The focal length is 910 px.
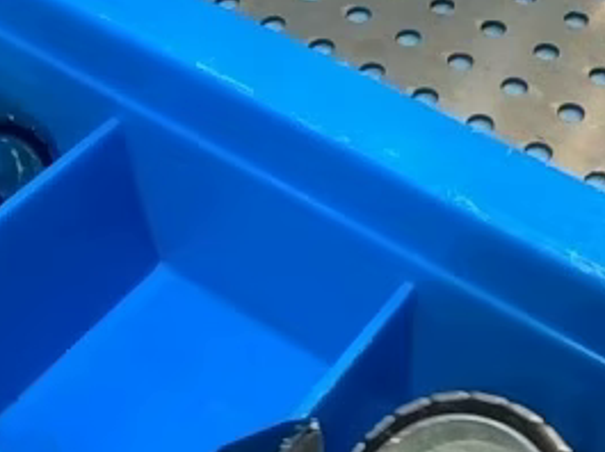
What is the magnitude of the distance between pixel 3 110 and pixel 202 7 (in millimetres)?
49

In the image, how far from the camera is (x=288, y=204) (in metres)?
0.140

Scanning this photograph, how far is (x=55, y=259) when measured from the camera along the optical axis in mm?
164

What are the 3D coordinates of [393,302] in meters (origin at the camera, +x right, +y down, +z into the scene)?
(0.013, 0.011, 0.128)

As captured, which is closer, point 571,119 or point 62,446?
point 62,446

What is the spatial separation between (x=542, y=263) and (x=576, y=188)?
0.038 ft

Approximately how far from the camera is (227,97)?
0.134m

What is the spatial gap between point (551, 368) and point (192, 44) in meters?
0.070

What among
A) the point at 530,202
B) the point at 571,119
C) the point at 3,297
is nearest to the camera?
the point at 530,202

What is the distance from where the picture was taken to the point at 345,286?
0.143 meters

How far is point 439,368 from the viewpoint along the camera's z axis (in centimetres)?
13.5

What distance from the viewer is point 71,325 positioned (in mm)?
175

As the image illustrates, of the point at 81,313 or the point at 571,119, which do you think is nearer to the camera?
the point at 81,313

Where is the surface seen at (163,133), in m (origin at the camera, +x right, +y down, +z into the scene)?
(-0.022, -0.014, 0.151)

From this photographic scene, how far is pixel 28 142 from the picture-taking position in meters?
0.173

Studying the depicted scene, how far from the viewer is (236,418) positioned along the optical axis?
6.53 inches

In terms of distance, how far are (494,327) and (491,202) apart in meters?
0.019

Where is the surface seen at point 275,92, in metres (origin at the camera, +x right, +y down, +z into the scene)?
(-0.003, -0.019, 0.131)

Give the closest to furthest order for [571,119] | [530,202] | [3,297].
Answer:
[530,202]
[3,297]
[571,119]

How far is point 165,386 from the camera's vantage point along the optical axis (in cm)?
17.2

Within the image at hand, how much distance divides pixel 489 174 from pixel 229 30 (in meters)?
0.047

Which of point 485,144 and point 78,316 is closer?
point 485,144

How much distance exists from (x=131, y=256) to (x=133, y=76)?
44mm
